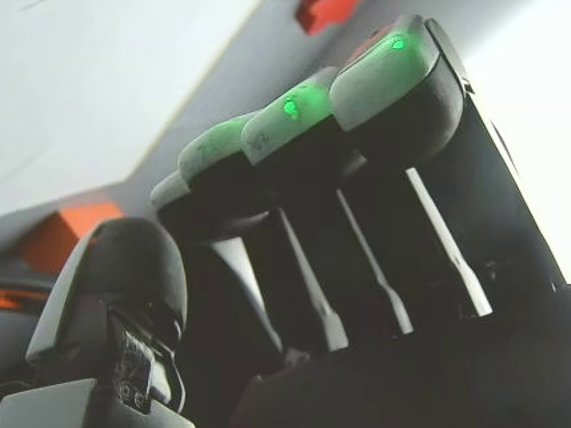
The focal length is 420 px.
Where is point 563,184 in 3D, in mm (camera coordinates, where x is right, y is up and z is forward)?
(263, 30, 368)

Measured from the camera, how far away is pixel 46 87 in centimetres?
21.0

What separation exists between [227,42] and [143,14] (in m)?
0.08

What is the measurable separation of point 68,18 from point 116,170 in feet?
0.55

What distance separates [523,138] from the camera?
1.215 feet

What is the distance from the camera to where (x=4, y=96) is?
198mm

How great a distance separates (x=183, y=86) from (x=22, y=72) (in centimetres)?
11.5

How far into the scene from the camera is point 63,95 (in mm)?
223

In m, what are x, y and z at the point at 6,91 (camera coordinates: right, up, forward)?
(-0.118, 0.052, 0.195)

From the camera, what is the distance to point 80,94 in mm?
230

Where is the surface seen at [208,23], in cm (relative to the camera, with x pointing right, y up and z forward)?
(-4.2, 10.6, 25.1)

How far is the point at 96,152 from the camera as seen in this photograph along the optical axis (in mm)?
296

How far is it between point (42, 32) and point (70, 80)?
3.7cm

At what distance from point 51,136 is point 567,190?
412 millimetres

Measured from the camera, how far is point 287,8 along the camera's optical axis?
301 millimetres

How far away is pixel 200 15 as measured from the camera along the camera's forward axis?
0.24 metres

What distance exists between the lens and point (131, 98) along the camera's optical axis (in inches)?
10.44

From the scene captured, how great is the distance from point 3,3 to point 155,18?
71 mm
